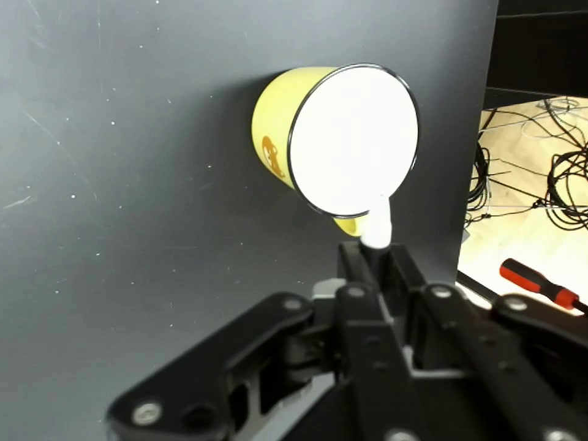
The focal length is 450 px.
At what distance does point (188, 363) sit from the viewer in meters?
0.097

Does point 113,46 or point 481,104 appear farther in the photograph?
point 481,104

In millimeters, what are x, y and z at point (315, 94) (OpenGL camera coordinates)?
(12, 72, -256)

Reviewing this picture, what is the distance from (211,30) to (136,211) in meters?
0.135

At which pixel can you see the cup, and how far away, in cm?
(273,116), 29.0 cm

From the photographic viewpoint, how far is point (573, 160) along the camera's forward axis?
1285 mm

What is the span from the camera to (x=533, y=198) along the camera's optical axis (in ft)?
4.800

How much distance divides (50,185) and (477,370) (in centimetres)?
28.8

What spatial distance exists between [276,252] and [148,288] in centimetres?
10.7

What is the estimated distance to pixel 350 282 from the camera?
137 millimetres

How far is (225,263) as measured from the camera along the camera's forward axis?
0.366m

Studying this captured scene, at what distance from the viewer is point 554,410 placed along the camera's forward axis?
0.245 ft

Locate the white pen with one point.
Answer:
(377, 226)

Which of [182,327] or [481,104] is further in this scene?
[481,104]

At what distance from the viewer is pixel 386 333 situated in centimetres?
10.1

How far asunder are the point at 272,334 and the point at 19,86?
0.251 metres

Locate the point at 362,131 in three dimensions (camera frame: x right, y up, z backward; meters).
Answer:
(0.042, 0.055, -0.276)

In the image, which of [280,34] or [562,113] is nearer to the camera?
[280,34]

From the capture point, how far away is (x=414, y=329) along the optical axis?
135 millimetres
